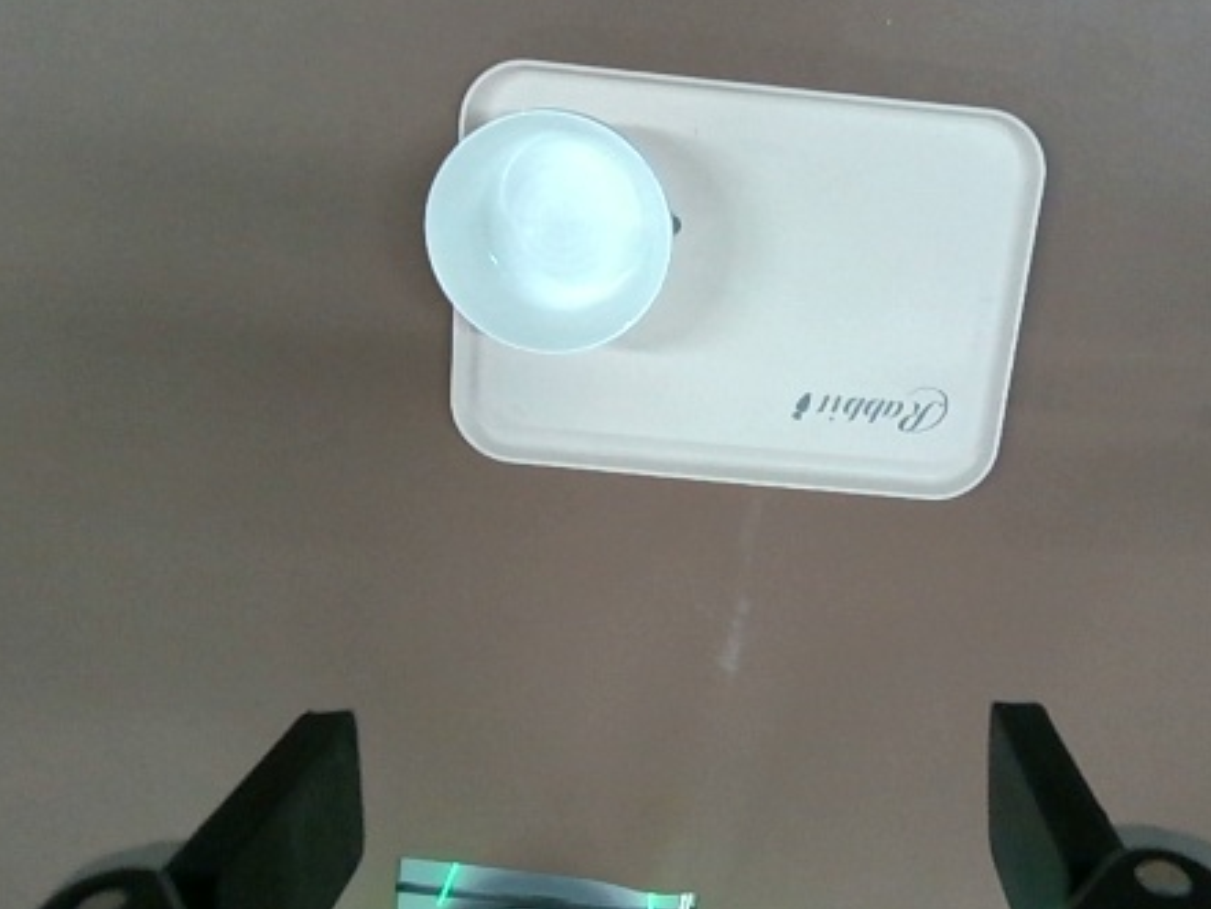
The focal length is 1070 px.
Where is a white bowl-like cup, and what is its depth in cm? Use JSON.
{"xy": [547, 229], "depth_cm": 55.4}
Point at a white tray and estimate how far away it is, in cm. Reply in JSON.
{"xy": [827, 339], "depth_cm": 58.9}
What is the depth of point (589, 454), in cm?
60.4
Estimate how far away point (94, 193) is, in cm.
56.2
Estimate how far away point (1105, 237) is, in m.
0.579
